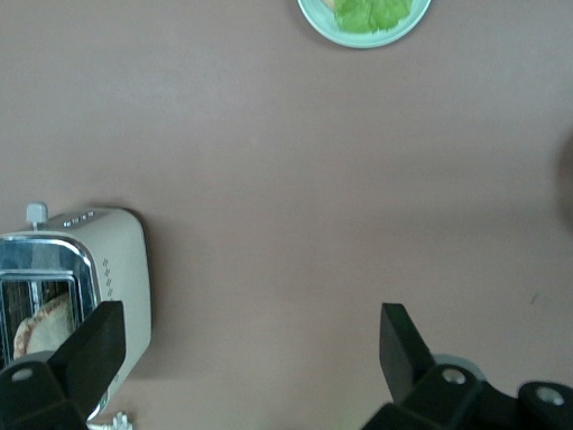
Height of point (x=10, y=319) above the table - 16.3 centimeters
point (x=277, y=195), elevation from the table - 0.0 centimeters
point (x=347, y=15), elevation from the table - 2.1 centimeters
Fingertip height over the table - 50.7 centimeters
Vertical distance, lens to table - 66.2 centimeters
